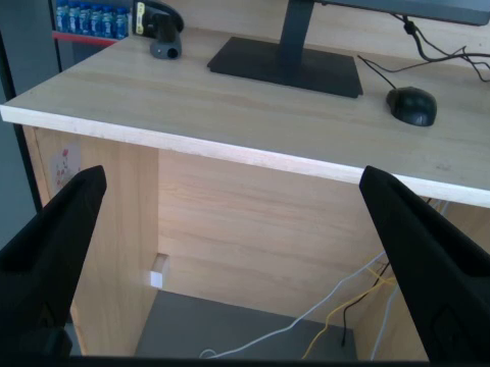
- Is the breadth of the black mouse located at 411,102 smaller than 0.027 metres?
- No
